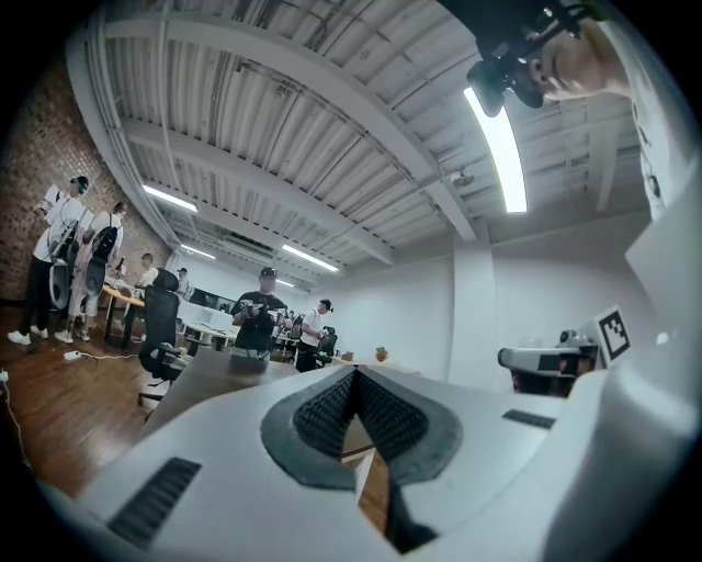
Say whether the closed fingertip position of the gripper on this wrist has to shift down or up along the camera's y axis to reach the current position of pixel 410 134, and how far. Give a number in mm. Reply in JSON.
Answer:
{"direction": "up", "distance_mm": 1390}

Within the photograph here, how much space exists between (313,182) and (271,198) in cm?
63.1

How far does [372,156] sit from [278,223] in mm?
2388

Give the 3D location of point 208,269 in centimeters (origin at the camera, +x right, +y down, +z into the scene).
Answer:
(-469.2, -42.9, 439.6)

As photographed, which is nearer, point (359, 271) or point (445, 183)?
point (445, 183)

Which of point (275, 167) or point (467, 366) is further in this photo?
point (275, 167)

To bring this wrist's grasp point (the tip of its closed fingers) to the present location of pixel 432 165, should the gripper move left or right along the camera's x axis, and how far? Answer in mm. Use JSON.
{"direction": "right", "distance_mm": 751}

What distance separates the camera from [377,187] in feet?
6.600

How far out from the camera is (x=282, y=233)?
11.413ft

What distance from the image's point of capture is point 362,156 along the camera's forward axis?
5.373ft

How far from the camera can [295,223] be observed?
10.178 ft

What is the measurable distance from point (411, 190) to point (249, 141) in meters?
2.172

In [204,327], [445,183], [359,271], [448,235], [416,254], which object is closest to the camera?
[445,183]

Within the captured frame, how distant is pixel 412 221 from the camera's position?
8.152 ft

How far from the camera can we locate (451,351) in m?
2.032

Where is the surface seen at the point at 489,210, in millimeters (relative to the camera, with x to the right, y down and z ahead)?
(1925, -1021, 1832)

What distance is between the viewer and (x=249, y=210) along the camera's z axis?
9.342 feet

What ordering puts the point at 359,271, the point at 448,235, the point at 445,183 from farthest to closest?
the point at 359,271 > the point at 448,235 > the point at 445,183

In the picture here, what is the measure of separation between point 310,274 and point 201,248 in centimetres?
376.5

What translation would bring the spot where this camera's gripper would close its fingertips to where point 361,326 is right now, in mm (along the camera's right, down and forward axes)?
(177, 915, 3456)

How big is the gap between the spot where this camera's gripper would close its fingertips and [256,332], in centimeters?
152.9

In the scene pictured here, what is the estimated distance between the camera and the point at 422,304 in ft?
8.561

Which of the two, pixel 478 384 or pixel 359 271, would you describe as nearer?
pixel 478 384

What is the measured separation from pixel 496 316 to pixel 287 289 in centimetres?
538.6

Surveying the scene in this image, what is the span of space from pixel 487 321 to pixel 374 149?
2.356 meters

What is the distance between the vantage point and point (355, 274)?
13.862ft

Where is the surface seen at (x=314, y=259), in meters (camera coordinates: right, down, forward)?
(-0.760, -0.452, 3.182)
